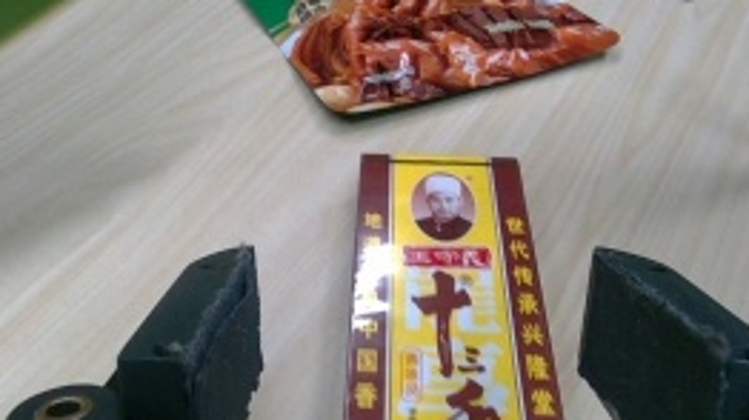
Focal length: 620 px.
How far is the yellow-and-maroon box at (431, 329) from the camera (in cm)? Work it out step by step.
True size ≈ 5.7 cm
Opposite edges: (350, 327), (547, 333)
Apparent size = √((547 - 350)² + (333 - 327)²) = 197 px
Distance from the camera = focal length × true size / apparent size = 620 × 5.7 / 197 = 17.9 cm
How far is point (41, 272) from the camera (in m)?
0.223
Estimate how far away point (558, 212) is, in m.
0.246
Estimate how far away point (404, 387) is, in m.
0.168
